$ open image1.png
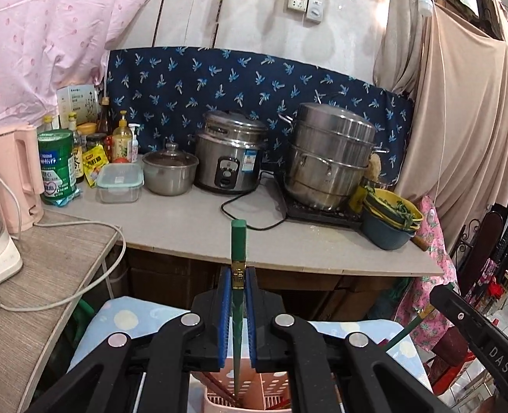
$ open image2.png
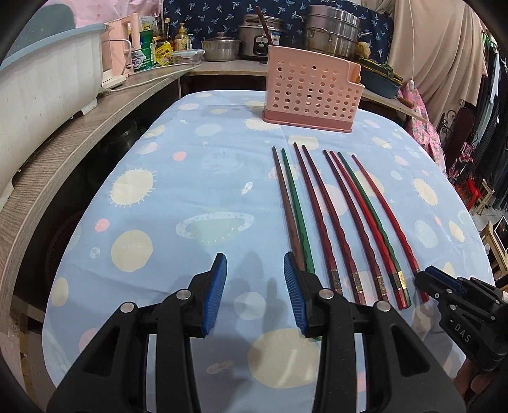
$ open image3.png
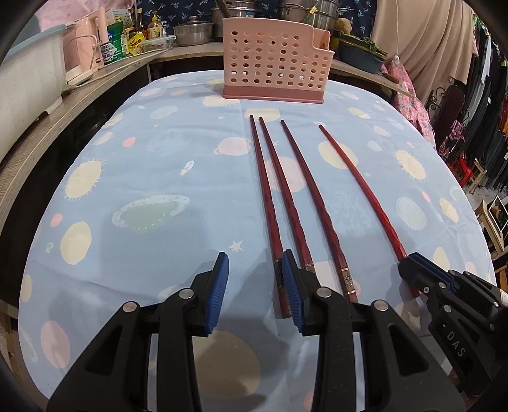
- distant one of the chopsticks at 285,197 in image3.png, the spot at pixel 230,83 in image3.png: the spot at pixel 230,83 in image3.png
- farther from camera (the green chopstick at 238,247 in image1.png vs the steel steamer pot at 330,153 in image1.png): the steel steamer pot
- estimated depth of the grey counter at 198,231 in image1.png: 23.6 inches
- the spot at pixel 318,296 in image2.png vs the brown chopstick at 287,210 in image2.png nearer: the spot at pixel 318,296 in image2.png
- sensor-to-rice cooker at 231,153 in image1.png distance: 29.0 inches
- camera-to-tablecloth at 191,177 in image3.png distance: 6.9 inches
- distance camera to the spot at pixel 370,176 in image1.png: 33.3 inches
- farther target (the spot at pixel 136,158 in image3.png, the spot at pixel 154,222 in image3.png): the spot at pixel 136,158 in image3.png
